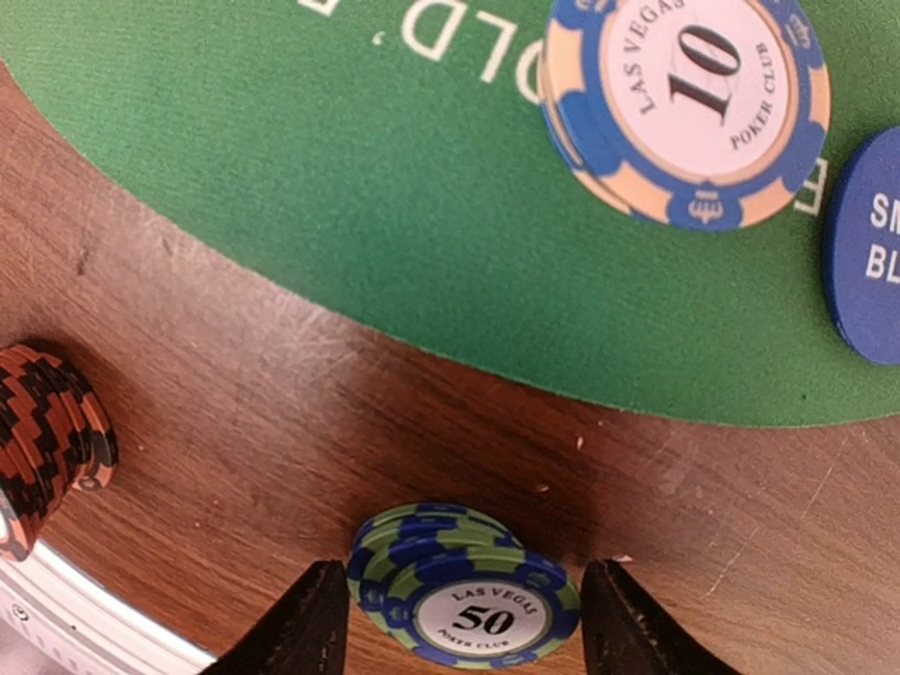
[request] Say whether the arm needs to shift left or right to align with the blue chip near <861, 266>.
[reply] right
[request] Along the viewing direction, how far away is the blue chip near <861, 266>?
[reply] approximately 6.5 cm
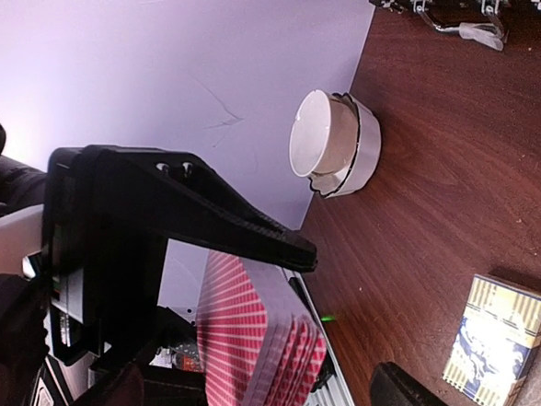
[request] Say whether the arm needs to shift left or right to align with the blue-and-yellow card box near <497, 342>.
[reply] right
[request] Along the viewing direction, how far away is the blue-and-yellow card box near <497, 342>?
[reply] approximately 15.9 cm
